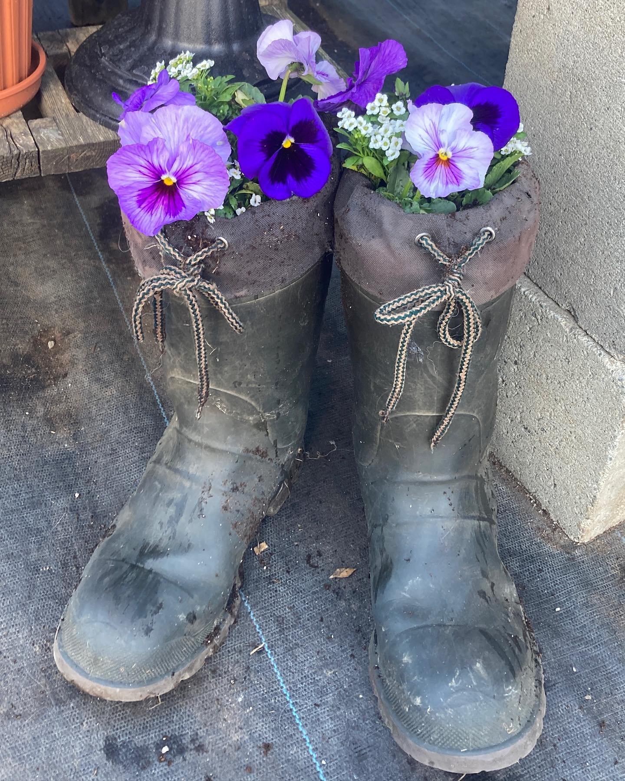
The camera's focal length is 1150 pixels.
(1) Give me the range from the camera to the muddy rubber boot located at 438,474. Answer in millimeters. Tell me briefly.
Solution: It's roughly 844 millimetres from the lens.
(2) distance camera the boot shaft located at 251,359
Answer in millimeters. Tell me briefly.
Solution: I'd estimate 817 millimetres.
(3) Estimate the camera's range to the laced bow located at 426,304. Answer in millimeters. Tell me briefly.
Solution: About 738 millimetres.
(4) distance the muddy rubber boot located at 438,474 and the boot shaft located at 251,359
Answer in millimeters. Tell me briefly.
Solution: It's about 162 millimetres.
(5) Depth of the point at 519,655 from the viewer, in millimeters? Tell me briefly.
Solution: It's roughly 799 millimetres from the lens.
